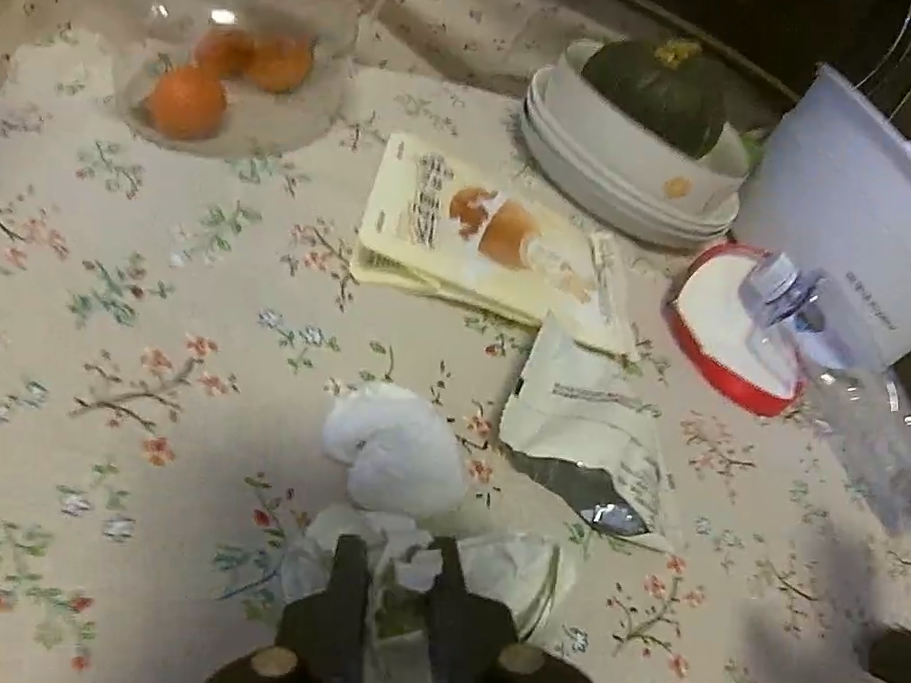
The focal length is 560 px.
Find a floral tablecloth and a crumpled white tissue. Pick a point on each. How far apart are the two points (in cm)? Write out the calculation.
Floral tablecloth: pixel (101, 408), depth ≈ 17.3 cm
Crumpled white tissue: pixel (390, 461), depth ≈ 17.2 cm
Difference across the image ≈ 10.0 cm
Depth difference = 17.3 − 17.2 = 0.1 cm
Straight-line distance = √(difference across the image² + depth difference²) = √(10.0² + 0.1²) = 10.0 cm
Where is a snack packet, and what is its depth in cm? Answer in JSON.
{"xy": [481, 233], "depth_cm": 24.9}
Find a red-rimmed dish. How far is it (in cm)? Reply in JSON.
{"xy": [726, 325], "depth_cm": 30.2}
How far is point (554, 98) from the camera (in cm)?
29.7
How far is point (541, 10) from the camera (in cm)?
35.4
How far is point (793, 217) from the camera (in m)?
0.311
